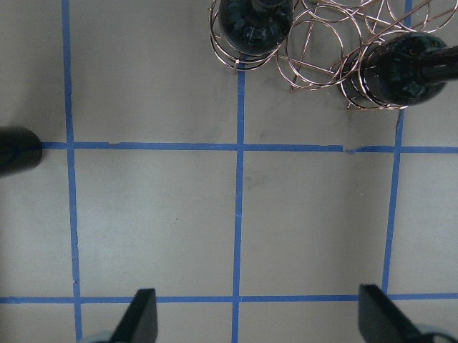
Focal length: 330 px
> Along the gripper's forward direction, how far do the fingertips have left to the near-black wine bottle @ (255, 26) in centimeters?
14.9
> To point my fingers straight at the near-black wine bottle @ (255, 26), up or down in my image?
up
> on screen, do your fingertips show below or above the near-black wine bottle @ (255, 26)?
below
